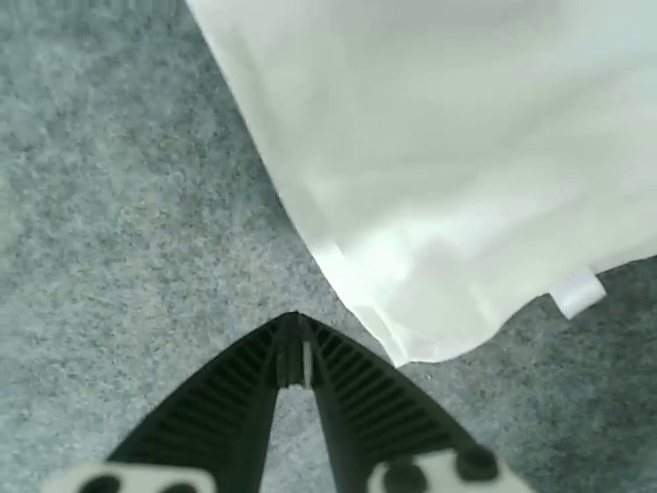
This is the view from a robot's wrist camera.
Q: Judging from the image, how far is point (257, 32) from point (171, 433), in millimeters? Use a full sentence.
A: Taking depth into account, point (257, 32) and point (171, 433) are 98 mm apart.
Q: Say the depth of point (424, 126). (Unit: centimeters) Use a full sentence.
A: Seen from the camera, point (424, 126) lies at a depth of 13.4 cm.
